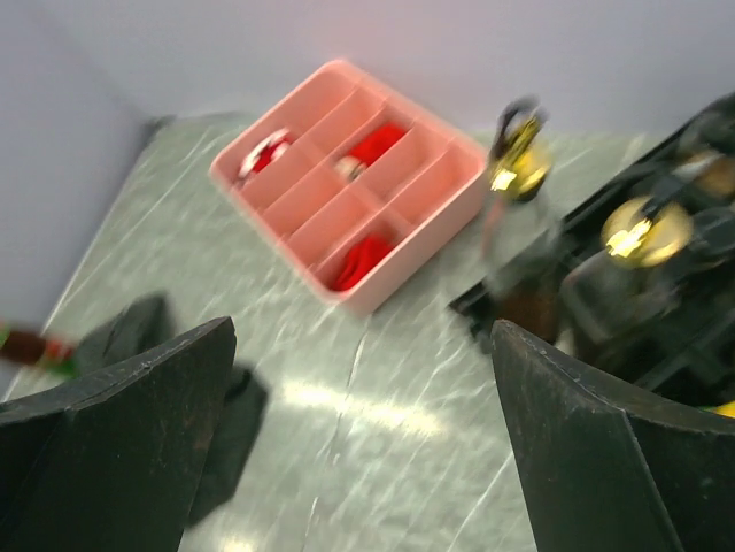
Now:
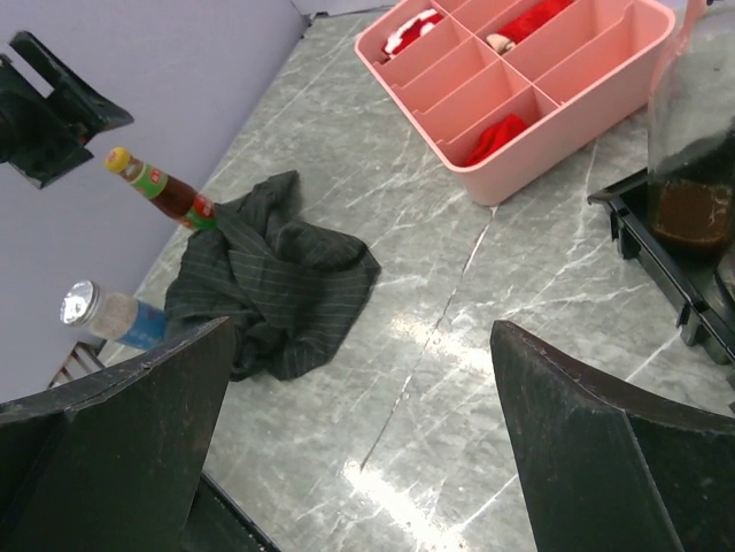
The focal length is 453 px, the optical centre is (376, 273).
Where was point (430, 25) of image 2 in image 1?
[281, 149]
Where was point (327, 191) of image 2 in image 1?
[201, 310]
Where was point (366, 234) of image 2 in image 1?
[250, 352]
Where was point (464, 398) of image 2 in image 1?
[371, 509]
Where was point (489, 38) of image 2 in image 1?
[340, 163]
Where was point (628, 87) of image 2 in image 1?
[462, 209]
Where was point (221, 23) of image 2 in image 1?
[54, 138]
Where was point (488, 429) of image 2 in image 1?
[398, 536]
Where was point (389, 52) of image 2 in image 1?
[247, 172]
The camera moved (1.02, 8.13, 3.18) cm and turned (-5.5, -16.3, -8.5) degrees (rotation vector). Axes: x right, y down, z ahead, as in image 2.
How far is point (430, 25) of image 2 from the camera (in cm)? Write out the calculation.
In image 1: (281, 149)
Lens distortion: small
Without the rotation = (281, 149) rotated by (5.5, 16.3, 8.5) degrees = (433, 99)
Disparity in y = 99 - 25 = 74 px
Pixels from centre = 99 - 273 = -174 px
Depth = (focal length · move down - pixels from centre · move ahead) / disparity = (453 · 8.13 - (-174) · 3.18) / 74 = (3682.89 - (-553.32)) / 74 = 4236.21 / 74 = 57.2 cm
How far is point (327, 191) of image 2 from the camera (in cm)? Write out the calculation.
In image 1: (201, 310)
Lens distortion: small
Without the rotation = (201, 310) rotated by (5.5, 16.3, 8.5) degrees = (337, 250)
Disparity in y = 250 - 191 = 59 px
Pixels from centre = 250 - 273 = -23 px
Depth = (focal length · move down - pixels from centre · move ahead) / disparity = (453 · 8.13 - (-23) · 3.18) / 59 = (3682.89 - (-73.14)) / 59 = 3756.03 / 59 = 63.7 cm
